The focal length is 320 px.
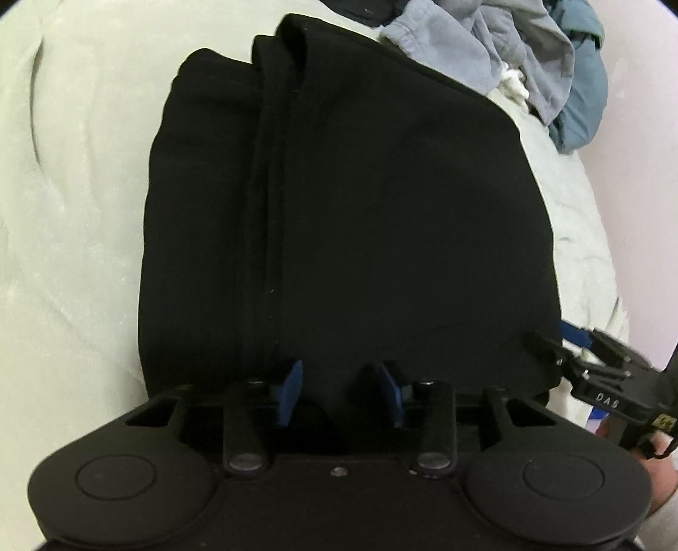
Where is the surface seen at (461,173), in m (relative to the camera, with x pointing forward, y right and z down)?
(0.208, 0.086, -0.072)

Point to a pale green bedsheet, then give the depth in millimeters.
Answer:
(71, 202), 128 millimeters

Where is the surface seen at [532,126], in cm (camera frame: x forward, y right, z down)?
(50.8, 38.6, -30.3)

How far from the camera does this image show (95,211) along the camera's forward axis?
135 millimetres

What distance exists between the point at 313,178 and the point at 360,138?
0.041m

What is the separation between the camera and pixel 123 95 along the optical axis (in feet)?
0.497

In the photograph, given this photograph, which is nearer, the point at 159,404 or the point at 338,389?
the point at 159,404

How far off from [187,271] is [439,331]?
13.9 centimetres

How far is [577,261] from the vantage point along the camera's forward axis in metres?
0.479

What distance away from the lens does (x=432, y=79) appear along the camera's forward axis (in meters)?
0.203

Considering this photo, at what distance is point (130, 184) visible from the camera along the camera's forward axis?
0.148 meters

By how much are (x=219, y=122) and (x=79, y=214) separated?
9.2 centimetres

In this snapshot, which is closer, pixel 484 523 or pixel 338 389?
pixel 484 523

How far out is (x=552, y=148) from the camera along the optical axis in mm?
562

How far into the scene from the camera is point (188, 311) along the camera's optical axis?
12.8 cm

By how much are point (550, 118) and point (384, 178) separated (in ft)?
2.066

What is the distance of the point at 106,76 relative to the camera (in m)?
0.146

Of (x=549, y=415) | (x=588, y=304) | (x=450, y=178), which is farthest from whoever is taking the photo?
(x=588, y=304)

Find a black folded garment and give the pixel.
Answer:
(362, 219)
